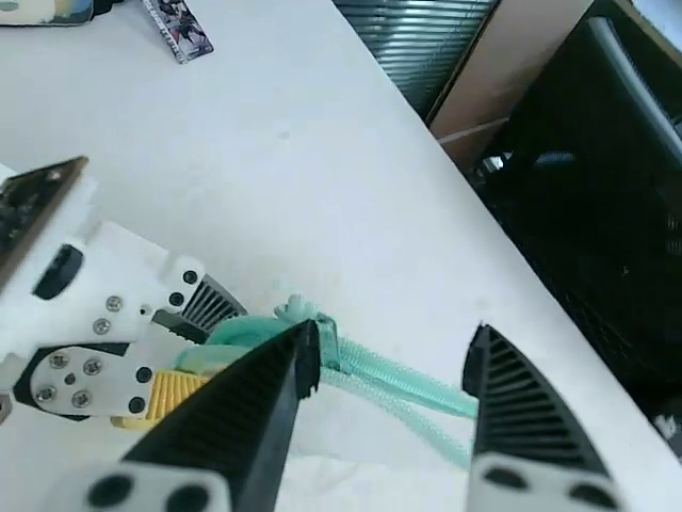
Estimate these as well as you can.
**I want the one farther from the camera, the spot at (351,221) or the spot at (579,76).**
The farther one is the spot at (579,76).

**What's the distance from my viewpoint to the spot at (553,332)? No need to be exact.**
Maybe 54 centimetres.

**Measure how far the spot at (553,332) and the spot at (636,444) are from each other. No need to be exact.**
Estimated: 14 centimetres.

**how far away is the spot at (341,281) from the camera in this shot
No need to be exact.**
Looks like 46 centimetres.

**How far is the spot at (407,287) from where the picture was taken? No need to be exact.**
Approximately 49 centimetres.

